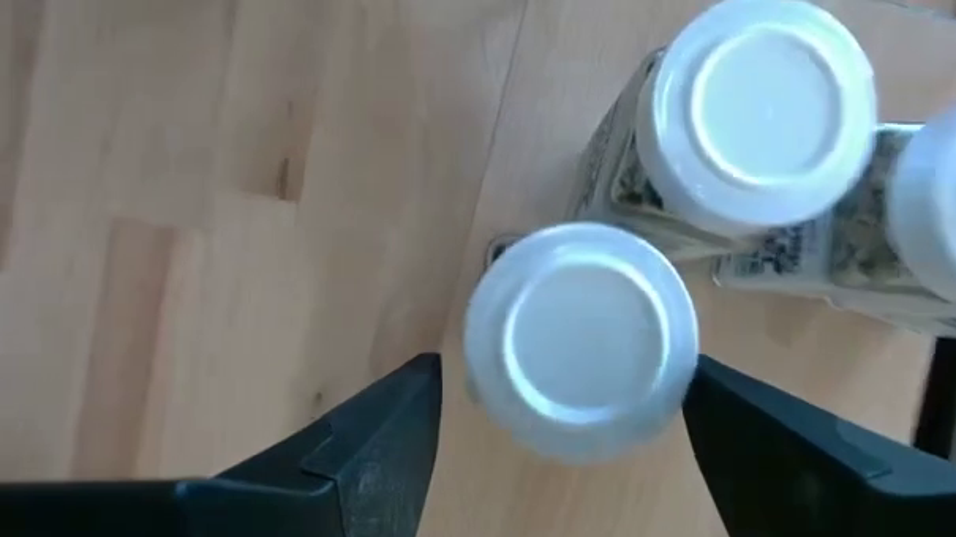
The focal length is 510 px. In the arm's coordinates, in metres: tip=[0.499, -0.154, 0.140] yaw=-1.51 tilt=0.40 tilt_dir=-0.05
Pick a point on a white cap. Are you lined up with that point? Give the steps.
White cap: at (580, 329)
Spot straight below the gripper: (565, 374)
Offset right in the picture ≈ 0.001 m
Offset up in the picture ≈ 0.010 m
Picture right, in the arm's axes = (cos(yaw), sin(yaw)) = (cos(-1.51), sin(-1.51)) = (0.061, -0.998)
Picture up, in the arm's axes = (-sin(yaw), cos(yaw)) = (0.998, 0.061)
Move = offset right × picture right + offset up × picture up = 0.001 × (0.061, -0.998) + 0.010 × (0.998, 0.061) = (0.010, 0.000) m
Goal = tip + move = (0.499, -0.154) + (0.010, 0.000) = (0.509, -0.154) m
Distance to move = √(0.010² + 0.000²) = 0.010 m
Lined up (within 0.02 m)? 0.010 < 0.02, so yes
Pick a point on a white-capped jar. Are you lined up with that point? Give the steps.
White-capped jar: at (904, 255)
Spot straight below the gripper: (565, 374)
Offset right in the picture ≈ 0.074 m
Offset up in the picture ≈ 0.027 m
Picture right, in the arm's axes = (cos(yaw), sin(yaw)) = (cos(-1.51), sin(-1.51)) = (0.061, -0.998)
Picture up, in the arm's axes = (-sin(yaw), cos(yaw)) = (0.998, 0.061)
Move = offset right × picture right + offset up × picture up = 0.074 × (0.061, -0.998) + 0.027 × (0.998, 0.061) = (0.031, -0.072) m
Goal = tip + move = (0.499, -0.154) + (0.031, -0.072) = (0.530, -0.226) m
Distance to move = √(0.031² + (-0.072)²) = 0.078 m
Lined up (within 0.02 m)? 0.078 ≥ 0.02, so no
